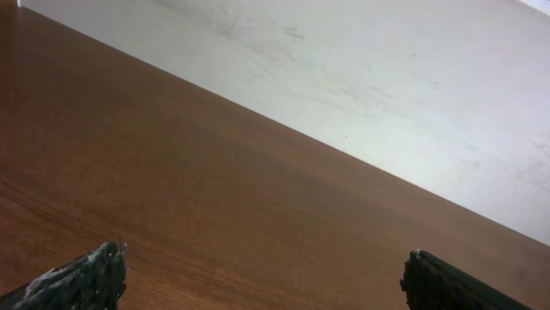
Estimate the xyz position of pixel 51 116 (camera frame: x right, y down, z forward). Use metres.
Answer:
(-0.282, -0.049, 0.371)

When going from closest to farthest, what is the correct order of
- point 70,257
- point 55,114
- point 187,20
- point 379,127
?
point 70,257, point 55,114, point 187,20, point 379,127

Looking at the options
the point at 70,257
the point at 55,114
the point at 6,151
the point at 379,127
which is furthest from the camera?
the point at 379,127

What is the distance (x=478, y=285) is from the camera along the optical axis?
7.1 centimetres

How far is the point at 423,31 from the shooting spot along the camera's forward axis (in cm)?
52.7

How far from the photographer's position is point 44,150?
0.324 metres

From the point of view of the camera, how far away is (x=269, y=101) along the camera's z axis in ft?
2.037

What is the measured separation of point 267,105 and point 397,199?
315 mm

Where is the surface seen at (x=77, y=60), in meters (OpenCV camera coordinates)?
(-0.339, -0.162, 0.506)

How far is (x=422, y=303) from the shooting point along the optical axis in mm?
89

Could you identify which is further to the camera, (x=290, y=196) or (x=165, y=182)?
(x=290, y=196)

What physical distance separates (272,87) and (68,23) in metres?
0.430

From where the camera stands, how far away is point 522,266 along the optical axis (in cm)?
55.6

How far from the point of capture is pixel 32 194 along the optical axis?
27.5 cm

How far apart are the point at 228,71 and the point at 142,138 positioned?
0.256 m

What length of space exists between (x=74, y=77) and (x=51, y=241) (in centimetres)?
31.5

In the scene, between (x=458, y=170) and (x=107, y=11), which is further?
(x=458, y=170)

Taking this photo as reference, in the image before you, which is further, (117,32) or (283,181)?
(117,32)

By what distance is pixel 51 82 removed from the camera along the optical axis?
16.80 inches

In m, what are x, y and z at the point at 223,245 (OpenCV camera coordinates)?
(-0.055, 0.097, 0.318)

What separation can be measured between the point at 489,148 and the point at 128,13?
2.496 feet

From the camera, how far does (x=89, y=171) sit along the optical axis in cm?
32.5

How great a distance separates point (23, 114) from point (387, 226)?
52.7 centimetres
